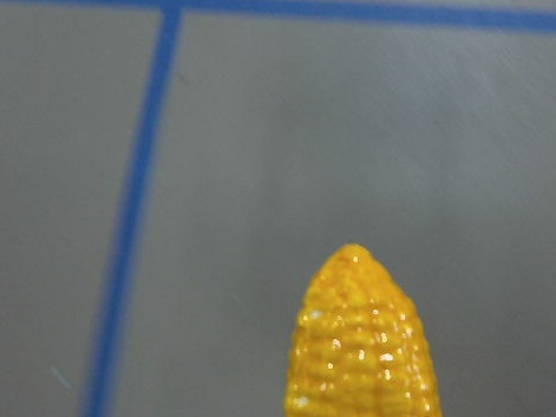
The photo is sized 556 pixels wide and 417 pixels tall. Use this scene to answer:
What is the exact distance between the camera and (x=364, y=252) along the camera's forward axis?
14.8 centimetres

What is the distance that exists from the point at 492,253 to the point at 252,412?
0.112 meters

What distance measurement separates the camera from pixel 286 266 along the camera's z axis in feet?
0.723

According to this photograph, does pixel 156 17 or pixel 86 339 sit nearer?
pixel 86 339

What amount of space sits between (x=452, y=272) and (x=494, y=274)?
1.6 cm

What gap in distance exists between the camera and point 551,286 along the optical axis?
20.2 cm

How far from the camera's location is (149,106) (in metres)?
0.248

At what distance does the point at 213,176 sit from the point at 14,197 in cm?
9.2

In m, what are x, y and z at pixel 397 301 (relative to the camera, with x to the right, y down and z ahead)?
(0.030, 0.024, 0.137)

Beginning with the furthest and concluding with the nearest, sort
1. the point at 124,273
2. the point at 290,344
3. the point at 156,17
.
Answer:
the point at 156,17 → the point at 124,273 → the point at 290,344

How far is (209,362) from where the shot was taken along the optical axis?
218 mm

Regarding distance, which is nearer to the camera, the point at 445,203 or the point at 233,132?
the point at 445,203

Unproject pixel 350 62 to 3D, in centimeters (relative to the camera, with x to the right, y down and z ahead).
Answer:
(3.1, -6.4, 23.6)

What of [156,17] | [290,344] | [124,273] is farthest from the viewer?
[156,17]

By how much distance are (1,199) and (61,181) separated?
2.9 cm

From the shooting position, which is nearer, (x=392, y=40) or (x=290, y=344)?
(x=290, y=344)

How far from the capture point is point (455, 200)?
0.706 feet

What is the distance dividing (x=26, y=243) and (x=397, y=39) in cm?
18.5

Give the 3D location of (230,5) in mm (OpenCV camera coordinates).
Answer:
(-22, -94, 252)

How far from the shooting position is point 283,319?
21.6 cm

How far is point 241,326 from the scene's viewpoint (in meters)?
0.219

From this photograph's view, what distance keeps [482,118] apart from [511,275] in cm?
6.5

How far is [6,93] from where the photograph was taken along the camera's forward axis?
0.264 meters
